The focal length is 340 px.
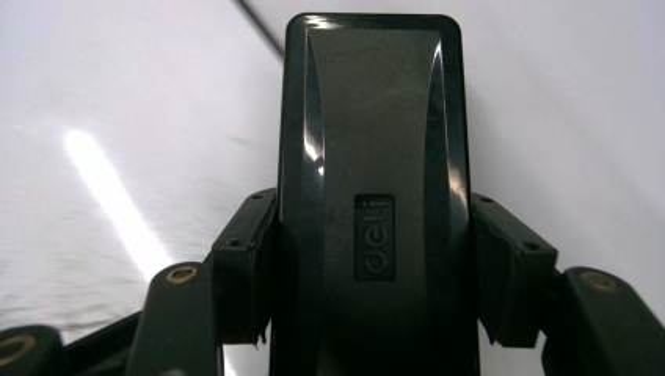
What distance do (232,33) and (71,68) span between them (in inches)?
2.37

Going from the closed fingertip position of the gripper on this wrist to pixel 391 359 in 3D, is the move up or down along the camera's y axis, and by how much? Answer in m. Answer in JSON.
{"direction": "down", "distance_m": 0.029}

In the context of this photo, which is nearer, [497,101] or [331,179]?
[331,179]

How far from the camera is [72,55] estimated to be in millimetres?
125

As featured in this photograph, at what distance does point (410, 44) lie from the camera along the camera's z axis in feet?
0.267

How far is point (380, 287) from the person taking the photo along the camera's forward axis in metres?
0.072

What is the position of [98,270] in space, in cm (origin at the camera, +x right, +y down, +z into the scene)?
(-7.6, 2.7, 11.1)

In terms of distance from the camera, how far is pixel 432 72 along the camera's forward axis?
0.080 metres

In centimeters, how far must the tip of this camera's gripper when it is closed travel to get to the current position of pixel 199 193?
5.4

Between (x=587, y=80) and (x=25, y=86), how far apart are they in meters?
0.210

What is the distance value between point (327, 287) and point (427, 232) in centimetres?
2.5

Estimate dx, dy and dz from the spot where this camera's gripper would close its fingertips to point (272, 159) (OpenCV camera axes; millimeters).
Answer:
(-30, -17, 6)

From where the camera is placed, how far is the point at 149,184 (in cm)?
11.6

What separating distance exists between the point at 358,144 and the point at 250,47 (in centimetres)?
7.5

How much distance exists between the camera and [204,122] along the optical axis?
121 millimetres

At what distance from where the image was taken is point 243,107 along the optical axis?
0.401 feet

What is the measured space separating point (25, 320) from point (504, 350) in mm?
147

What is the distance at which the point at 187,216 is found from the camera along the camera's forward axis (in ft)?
0.375

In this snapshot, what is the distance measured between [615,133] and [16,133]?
21.8cm

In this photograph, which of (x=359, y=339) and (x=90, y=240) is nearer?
(x=359, y=339)

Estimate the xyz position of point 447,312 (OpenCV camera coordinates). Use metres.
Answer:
(0.024, 0.026, 0.070)

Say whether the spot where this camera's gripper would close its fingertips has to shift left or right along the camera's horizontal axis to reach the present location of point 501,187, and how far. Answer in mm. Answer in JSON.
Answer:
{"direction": "right", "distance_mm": 52}

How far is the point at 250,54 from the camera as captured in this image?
0.414 feet

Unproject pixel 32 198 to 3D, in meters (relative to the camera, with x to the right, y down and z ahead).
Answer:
(-0.102, 0.004, 0.115)
